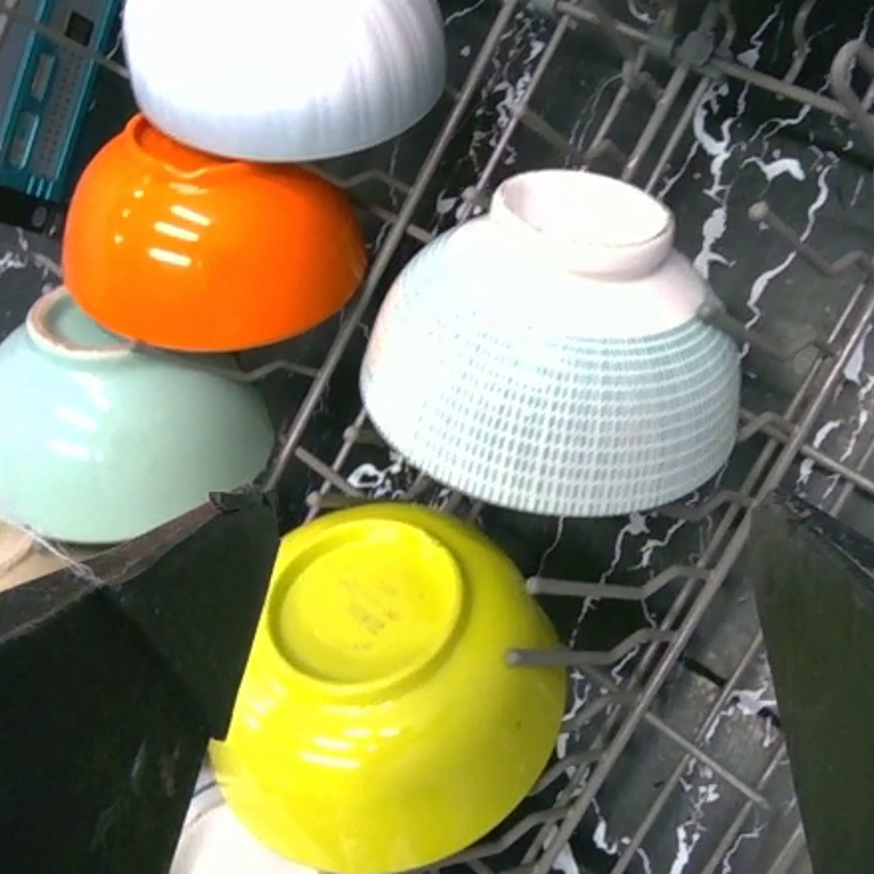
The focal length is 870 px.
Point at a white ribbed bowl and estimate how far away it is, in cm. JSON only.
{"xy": [283, 18], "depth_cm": 28.3}
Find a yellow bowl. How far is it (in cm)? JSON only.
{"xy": [383, 755], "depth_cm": 22.6}
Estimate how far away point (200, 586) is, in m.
0.118
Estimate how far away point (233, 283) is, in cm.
31.0
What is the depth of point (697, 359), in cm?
21.6
